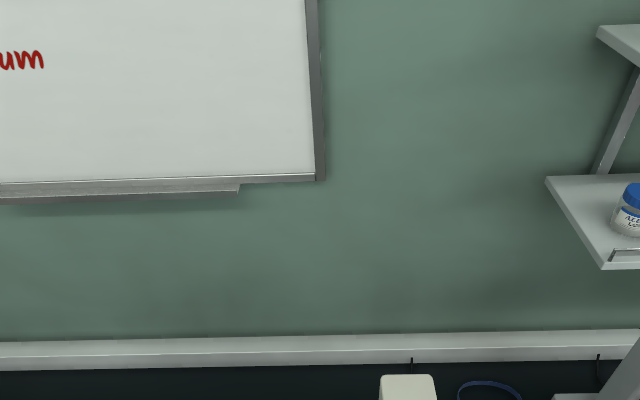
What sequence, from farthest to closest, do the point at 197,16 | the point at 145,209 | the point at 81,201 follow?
the point at 145,209 → the point at 81,201 → the point at 197,16

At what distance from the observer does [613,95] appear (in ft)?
2.639

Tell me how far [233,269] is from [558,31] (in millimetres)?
861

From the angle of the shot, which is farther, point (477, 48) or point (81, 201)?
point (81, 201)

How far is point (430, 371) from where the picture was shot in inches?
49.75

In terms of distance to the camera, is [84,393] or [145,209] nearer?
[145,209]

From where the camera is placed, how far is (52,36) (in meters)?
0.729

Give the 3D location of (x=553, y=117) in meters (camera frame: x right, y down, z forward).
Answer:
(0.446, -0.158, 0.834)

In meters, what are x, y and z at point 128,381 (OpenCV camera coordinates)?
(-0.562, 0.533, 1.282)

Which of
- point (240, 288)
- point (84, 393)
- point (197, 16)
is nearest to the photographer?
point (197, 16)

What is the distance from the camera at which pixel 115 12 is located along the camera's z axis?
2.311 feet

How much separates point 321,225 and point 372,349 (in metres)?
0.456

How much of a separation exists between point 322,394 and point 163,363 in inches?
18.86

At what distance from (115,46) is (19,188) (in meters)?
0.420

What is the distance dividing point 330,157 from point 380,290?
446 millimetres

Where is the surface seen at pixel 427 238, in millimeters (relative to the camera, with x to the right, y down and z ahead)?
(256, 92, 1039)

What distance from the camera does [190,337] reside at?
4.284 feet

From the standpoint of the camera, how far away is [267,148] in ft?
2.843

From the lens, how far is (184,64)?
0.758m

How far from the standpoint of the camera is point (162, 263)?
110.0 cm

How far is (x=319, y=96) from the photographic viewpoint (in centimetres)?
79.0

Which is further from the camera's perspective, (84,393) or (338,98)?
(84,393)

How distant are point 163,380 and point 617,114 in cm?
131.2
